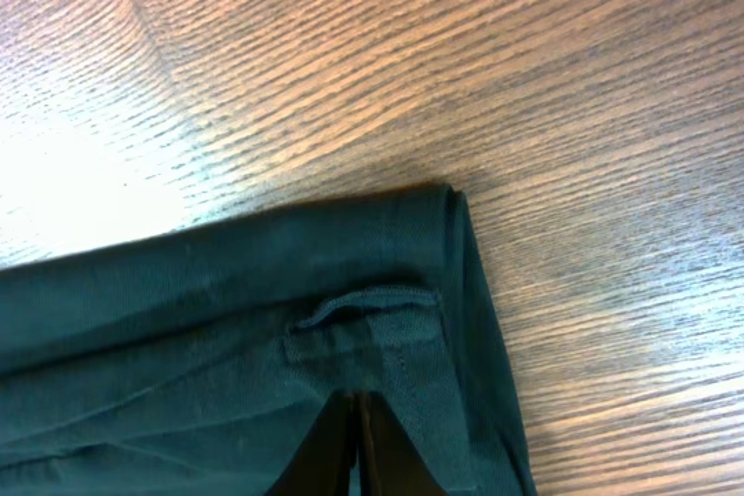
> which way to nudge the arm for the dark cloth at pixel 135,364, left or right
left
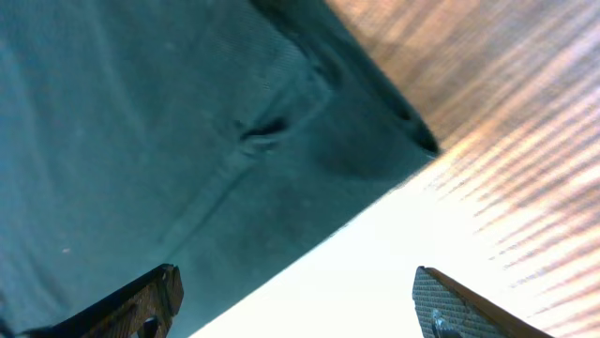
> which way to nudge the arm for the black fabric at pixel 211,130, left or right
left
